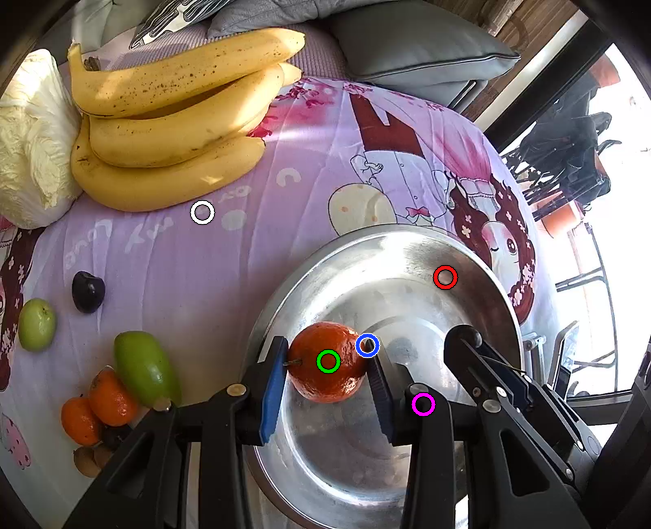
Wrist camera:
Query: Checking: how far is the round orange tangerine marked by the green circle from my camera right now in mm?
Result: 103
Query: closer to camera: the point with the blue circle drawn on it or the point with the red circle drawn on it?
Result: point with the blue circle drawn on it
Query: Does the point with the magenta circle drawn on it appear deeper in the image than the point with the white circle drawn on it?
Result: no
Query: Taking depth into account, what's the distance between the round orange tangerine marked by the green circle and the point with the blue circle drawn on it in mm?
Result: 22
